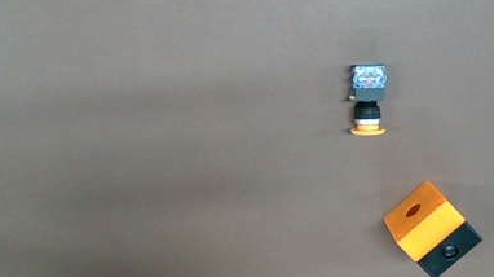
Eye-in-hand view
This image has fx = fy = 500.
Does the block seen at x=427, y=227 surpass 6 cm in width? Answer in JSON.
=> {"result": true}
